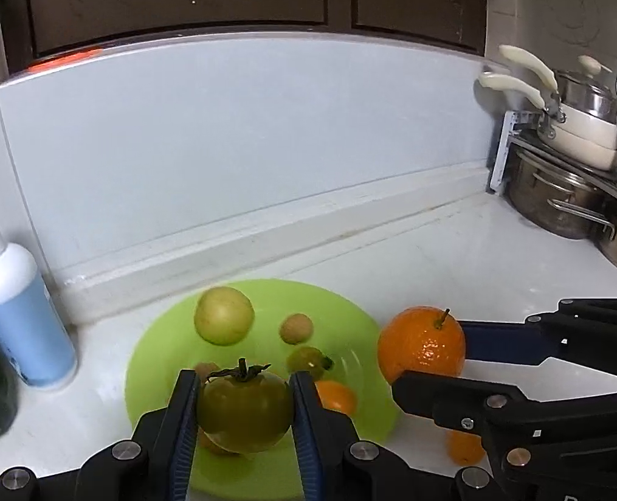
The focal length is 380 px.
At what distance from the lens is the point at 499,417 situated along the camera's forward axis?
0.096 m

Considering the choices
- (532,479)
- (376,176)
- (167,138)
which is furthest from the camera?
(376,176)

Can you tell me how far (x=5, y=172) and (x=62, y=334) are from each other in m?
0.149

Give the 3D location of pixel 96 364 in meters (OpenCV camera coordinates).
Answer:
(-0.189, 0.102, 0.287)

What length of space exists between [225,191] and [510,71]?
22.22 inches

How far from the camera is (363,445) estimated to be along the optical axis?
7.9cm

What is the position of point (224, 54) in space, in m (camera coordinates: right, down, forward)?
(-0.069, -0.181, 0.302)

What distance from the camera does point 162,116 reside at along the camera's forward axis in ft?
0.979

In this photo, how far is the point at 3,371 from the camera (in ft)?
0.744

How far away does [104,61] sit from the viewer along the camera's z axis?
24.3 cm

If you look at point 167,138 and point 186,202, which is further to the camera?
point 186,202

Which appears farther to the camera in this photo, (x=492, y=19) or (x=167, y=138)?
(x=492, y=19)

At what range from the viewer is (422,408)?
0.433ft

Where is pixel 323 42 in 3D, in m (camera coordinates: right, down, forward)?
(0.024, -0.220, 0.352)

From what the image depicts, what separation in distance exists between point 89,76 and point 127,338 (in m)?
0.243

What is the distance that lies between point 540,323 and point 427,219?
426 mm

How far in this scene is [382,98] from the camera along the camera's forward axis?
0.437m

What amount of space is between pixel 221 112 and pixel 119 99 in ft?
0.321

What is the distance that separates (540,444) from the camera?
0.280ft

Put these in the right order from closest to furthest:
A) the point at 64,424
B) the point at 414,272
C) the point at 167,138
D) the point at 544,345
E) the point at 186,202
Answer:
the point at 544,345 < the point at 64,424 < the point at 167,138 < the point at 186,202 < the point at 414,272

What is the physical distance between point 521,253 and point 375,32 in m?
0.375

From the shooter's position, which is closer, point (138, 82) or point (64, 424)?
point (64, 424)

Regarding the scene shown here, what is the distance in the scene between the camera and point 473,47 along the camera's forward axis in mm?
592
